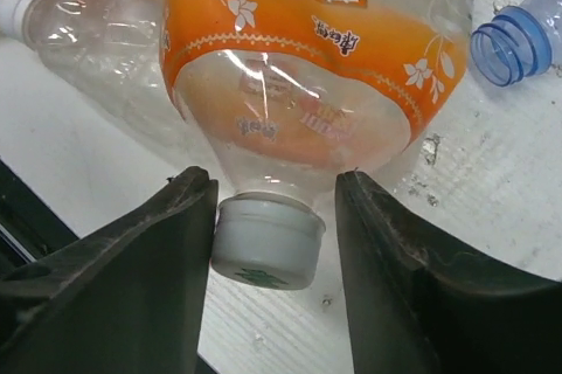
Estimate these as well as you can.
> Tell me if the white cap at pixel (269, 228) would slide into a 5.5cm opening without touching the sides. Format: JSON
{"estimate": true}
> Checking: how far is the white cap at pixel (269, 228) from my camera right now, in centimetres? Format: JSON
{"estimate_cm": 12.2}
